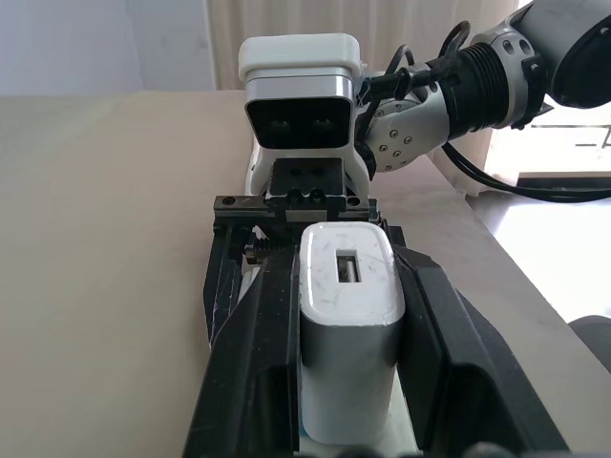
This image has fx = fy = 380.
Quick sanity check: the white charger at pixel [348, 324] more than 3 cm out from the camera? yep
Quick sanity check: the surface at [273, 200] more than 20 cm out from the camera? nope
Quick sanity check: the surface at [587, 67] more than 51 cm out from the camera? nope
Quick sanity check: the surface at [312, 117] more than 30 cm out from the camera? nope
